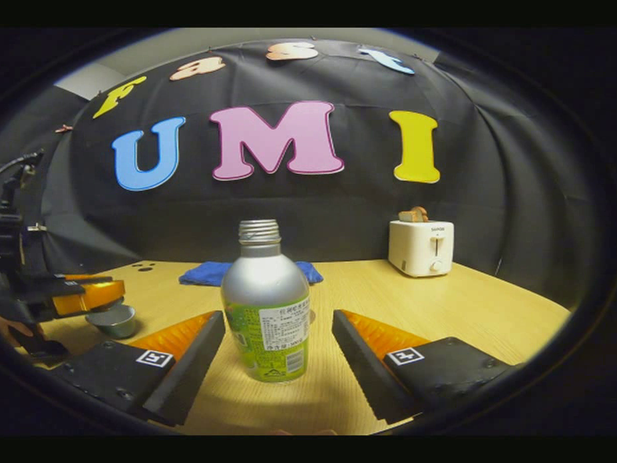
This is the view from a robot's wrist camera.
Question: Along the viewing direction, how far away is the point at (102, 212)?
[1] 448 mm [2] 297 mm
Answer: [1]

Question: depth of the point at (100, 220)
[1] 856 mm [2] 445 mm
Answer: [2]

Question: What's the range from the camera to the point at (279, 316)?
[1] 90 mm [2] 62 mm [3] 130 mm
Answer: [3]

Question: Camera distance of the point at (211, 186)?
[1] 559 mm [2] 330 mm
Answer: [1]

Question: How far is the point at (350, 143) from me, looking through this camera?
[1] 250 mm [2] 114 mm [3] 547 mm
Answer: [3]

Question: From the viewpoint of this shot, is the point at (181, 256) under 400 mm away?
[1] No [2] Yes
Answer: [1]

